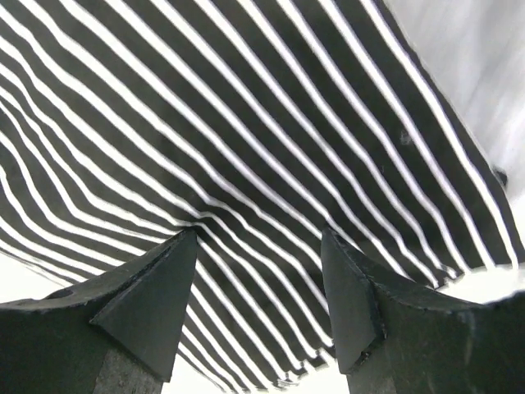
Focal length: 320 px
Verify: TCP axis passes within 2 centimetres of the striped fabric seen at (259, 123). Write 1 for yes and 0 for no.

0

